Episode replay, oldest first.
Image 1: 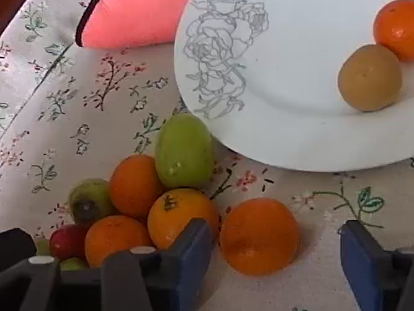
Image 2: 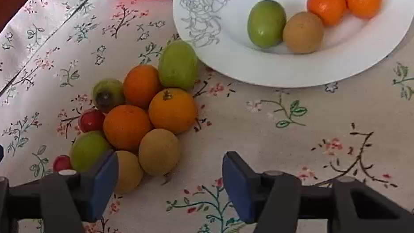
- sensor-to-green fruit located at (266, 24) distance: 8.5 inches
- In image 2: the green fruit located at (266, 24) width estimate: 1.0 inches
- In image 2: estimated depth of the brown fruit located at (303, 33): 8.0 inches
